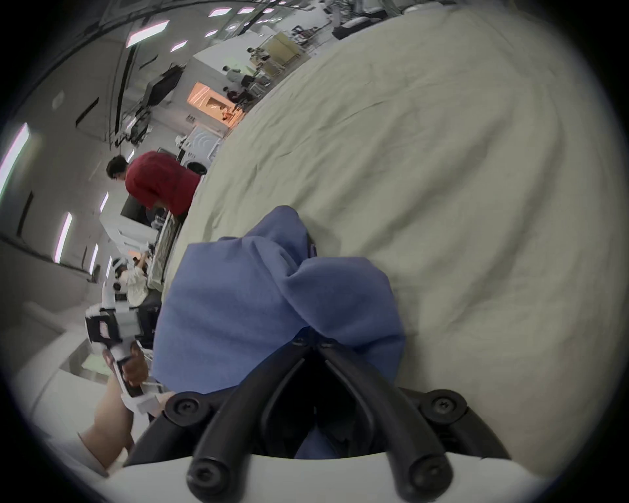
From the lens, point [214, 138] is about 88.6 inches away.
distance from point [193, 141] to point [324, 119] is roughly 113.4 inches
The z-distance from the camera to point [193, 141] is 78.8 inches.
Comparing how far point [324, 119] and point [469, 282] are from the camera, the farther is point [324, 119].
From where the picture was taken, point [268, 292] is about 4.5 inches away.
